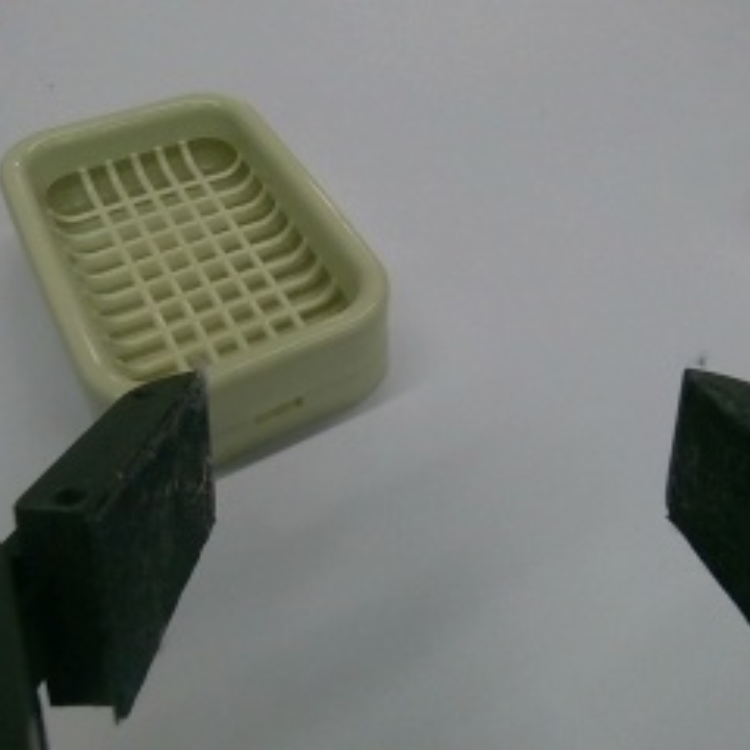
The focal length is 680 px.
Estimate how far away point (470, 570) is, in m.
0.172
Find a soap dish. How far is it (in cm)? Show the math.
Position in the image: (207, 273)
Opposite edges: (62, 328), (332, 207)
Apparent size = sqrt((332 - 62)^2 + (328 - 207)^2) = 296 px
True size ≈ 8.4 cm
Depth = focal length * true size / apparent size = 680 * 8.4 / 296 = 19.3 cm
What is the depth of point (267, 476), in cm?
18.4
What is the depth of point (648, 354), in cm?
21.8
